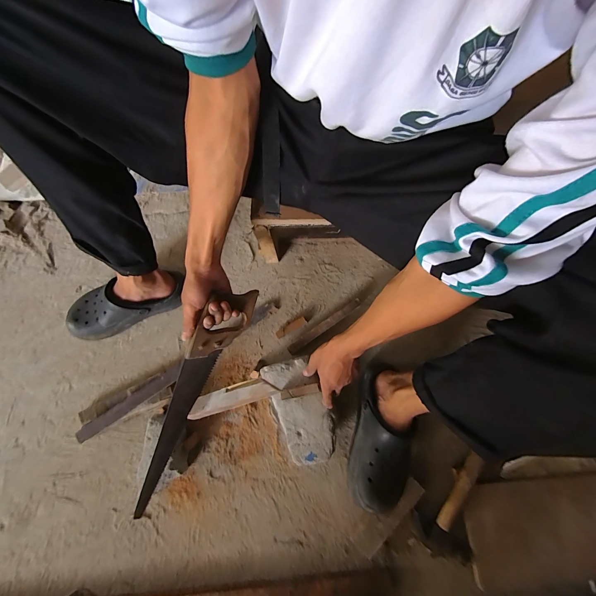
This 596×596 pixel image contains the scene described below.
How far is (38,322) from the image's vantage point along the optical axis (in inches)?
27.51

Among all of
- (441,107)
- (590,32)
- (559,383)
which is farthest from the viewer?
(559,383)

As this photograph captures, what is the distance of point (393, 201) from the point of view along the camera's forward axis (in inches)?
13.89

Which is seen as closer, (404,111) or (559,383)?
(404,111)

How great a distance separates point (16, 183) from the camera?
77.2 centimetres

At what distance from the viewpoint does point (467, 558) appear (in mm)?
547

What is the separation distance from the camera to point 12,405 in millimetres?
646

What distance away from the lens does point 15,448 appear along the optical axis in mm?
621

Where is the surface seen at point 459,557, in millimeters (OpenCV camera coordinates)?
(316, 507, 547)

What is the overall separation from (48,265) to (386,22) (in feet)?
2.952

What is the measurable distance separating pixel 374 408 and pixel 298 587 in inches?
14.61

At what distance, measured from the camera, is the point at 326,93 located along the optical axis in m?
0.231

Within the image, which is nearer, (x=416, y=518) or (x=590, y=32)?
(x=590, y=32)

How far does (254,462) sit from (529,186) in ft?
2.181

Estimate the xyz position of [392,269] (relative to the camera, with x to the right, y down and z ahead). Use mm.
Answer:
(237, -71, 703)

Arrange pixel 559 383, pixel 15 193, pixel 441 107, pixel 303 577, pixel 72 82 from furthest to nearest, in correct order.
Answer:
pixel 15 193 → pixel 303 577 → pixel 72 82 → pixel 559 383 → pixel 441 107

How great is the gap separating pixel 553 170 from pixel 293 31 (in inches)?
8.46

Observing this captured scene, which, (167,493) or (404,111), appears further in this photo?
(167,493)

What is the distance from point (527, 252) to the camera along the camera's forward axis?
0.734 feet

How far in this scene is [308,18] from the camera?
20.7 cm

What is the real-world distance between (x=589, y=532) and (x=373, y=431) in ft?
1.527

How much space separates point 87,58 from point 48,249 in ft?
1.985

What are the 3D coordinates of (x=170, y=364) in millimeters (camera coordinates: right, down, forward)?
(-302, 159, 664)
